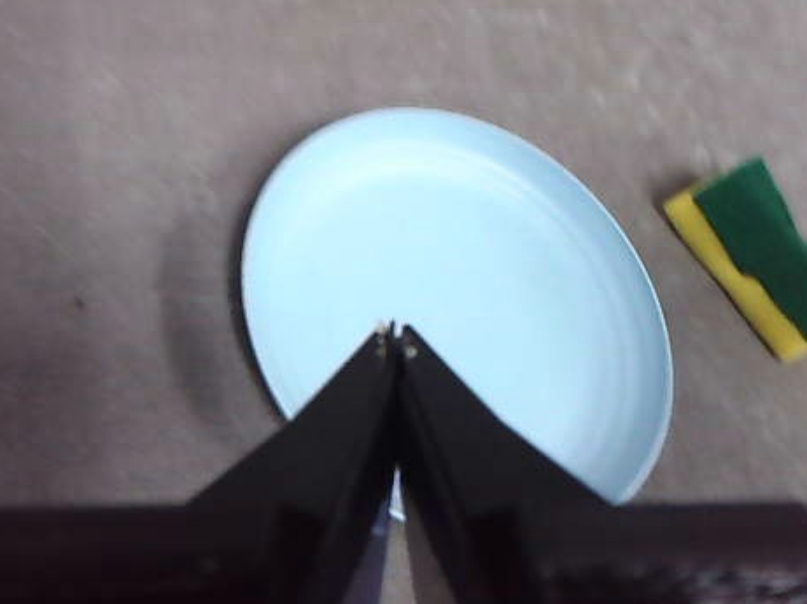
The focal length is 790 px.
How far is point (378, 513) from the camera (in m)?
0.108
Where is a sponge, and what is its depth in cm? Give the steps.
Location: (767, 256)
Endpoints: (724, 288), (797, 229)
Size in pixels = sqrt((797 - 724)^2 + (288 - 229)^2) = 94 px
Real size: about 5.0 cm
Distance = focal length * real size / size in pixels = 790 * 5.0 / 94 = 42.0 cm
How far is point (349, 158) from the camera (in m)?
0.376
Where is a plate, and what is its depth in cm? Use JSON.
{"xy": [457, 282], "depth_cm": 37.4}
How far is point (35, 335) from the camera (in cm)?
29.2
